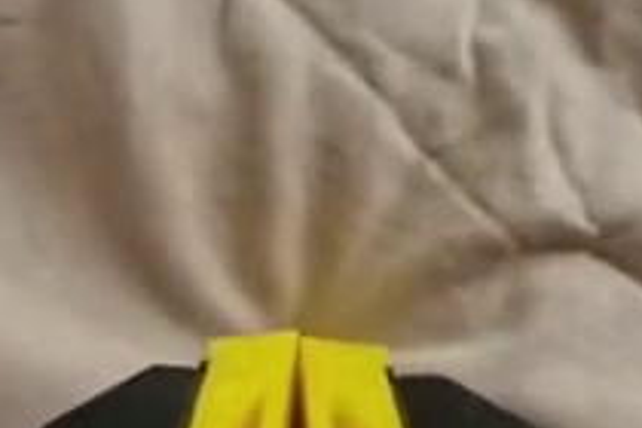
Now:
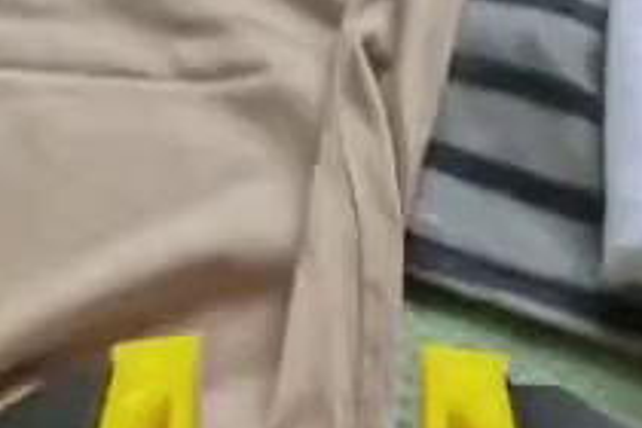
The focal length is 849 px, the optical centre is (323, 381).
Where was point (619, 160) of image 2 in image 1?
out of view
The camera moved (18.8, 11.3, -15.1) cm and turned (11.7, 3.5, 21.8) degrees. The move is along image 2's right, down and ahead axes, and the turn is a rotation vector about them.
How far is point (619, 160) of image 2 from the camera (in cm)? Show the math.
Match in image 1: out of view, so can't triangulate
Depth ≈ 24.8 cm
